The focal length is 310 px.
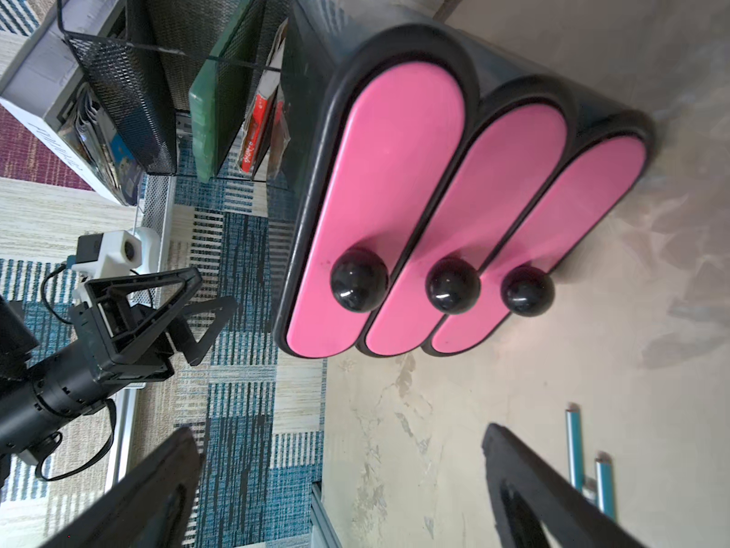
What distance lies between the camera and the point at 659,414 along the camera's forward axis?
0.176 meters

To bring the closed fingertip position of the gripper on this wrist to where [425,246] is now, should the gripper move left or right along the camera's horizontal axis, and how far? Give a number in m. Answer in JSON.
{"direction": "right", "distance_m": 0.041}

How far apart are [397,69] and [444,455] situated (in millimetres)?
327

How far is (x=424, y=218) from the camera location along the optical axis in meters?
0.164

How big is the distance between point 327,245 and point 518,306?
0.132 meters

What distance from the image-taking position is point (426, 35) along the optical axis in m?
0.112

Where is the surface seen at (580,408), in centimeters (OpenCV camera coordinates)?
(13.8, 8.1, 21.1)

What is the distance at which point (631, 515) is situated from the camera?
0.604 ft

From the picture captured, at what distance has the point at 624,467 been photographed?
0.188m

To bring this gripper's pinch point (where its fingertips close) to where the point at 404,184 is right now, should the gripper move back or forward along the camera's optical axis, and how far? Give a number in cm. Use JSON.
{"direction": "forward", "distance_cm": 4.9}

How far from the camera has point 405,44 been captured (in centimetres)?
11.1

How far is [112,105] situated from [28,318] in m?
0.462

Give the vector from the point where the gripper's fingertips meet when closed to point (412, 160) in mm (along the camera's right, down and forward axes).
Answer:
(28, -96, 42)

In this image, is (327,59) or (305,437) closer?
(327,59)

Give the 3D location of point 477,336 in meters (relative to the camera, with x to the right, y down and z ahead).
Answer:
(0.093, 0.049, 0.268)

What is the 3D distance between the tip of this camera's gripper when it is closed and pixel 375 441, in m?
0.406

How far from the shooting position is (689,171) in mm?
171

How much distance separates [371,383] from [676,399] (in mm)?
365

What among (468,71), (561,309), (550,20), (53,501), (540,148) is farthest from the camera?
(53,501)

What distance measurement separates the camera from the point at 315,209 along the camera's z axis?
0.476 ft

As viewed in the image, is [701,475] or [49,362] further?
[49,362]

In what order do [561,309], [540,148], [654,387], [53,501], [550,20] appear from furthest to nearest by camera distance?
[53,501], [550,20], [561,309], [654,387], [540,148]

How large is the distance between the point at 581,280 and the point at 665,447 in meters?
0.091

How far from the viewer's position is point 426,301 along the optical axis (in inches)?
8.39

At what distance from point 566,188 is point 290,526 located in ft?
2.754

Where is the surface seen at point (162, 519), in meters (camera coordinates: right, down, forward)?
(-0.053, 0.060, 0.077)

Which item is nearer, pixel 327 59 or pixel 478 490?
pixel 327 59
